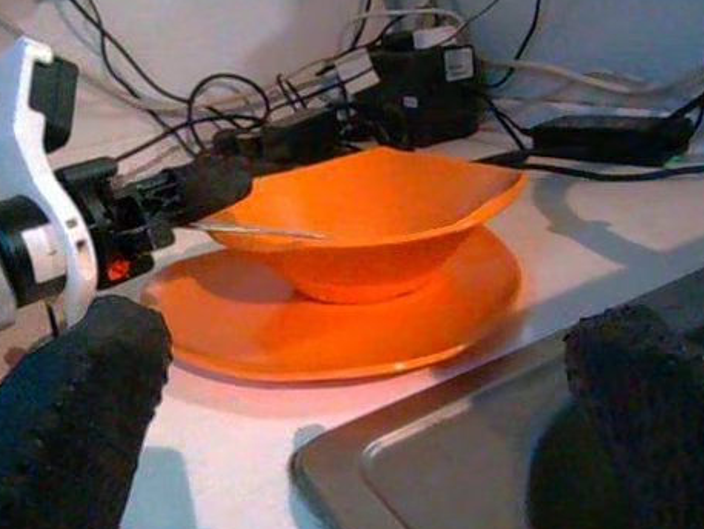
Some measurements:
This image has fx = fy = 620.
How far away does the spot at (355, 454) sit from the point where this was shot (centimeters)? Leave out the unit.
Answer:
24.8
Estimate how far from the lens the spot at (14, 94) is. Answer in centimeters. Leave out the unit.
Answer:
26.8
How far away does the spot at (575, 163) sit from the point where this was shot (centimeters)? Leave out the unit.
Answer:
58.9
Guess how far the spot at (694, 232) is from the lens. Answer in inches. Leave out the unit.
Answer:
16.4
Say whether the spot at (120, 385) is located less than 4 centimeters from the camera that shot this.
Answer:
Nope.
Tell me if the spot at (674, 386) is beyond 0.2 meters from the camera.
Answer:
Nope.
